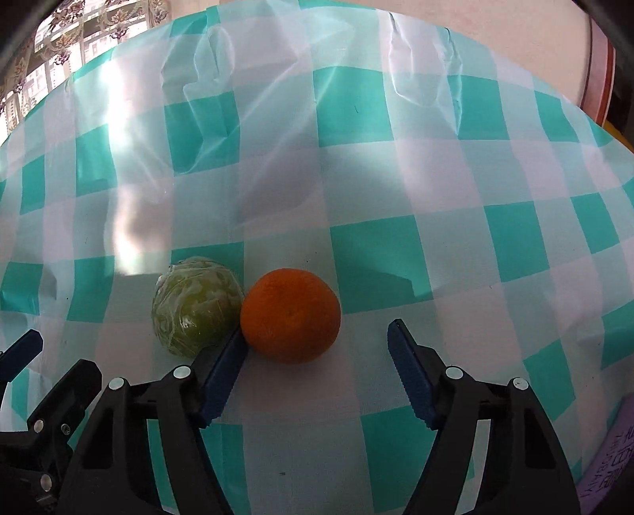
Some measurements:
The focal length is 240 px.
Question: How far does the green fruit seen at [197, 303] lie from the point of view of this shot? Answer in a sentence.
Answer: From where the picture was taken, the green fruit seen at [197, 303] is about 0.101 metres away.

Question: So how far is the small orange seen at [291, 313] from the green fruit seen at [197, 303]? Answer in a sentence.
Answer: The real-world distance between the small orange seen at [291, 313] and the green fruit seen at [197, 303] is approximately 0.045 metres.

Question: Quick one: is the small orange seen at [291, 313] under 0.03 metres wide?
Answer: no

